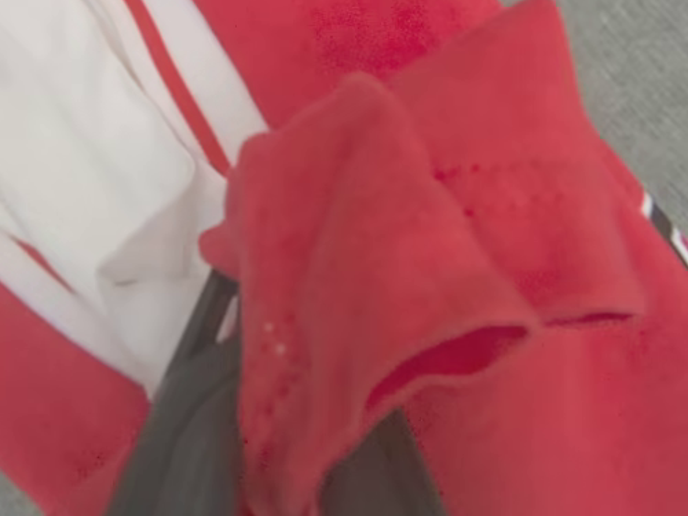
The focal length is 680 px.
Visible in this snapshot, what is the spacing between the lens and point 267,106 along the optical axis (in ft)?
0.455

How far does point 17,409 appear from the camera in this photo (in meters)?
0.154

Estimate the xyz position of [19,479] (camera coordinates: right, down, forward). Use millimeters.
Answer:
(-75, 52, 156)

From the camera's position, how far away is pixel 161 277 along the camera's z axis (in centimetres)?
14.2

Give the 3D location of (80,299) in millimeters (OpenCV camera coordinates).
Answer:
(-58, 9, 146)

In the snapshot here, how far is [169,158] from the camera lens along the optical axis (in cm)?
13.6

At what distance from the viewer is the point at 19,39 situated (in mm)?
131

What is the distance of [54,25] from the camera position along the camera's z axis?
0.132 metres

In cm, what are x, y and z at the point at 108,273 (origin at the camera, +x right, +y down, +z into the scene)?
(-4.9, 0.3, 13.9)

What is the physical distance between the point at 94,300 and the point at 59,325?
0.045 ft

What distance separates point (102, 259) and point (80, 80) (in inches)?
1.49

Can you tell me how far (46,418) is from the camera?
0.154 meters

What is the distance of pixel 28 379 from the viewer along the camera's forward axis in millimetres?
153

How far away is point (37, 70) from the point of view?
133 mm
